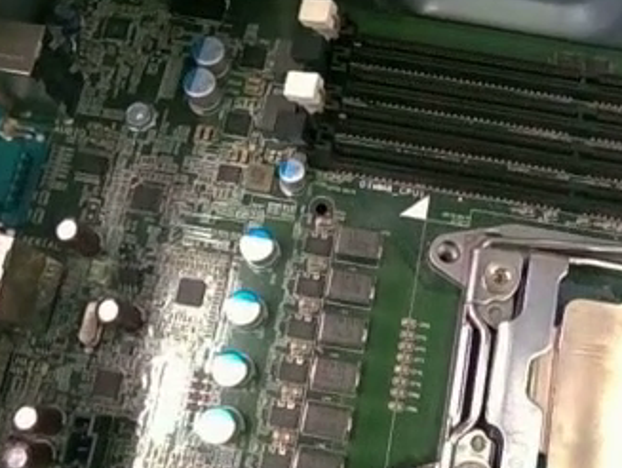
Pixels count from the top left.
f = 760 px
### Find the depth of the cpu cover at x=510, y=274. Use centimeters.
approximately 17.2 centimeters

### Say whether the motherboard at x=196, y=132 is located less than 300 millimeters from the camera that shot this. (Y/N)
Y

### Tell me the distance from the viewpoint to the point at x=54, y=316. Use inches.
approximately 7.2 inches

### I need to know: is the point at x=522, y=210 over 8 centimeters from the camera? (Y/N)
Y

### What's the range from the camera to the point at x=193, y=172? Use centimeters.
approximately 19.0 centimeters

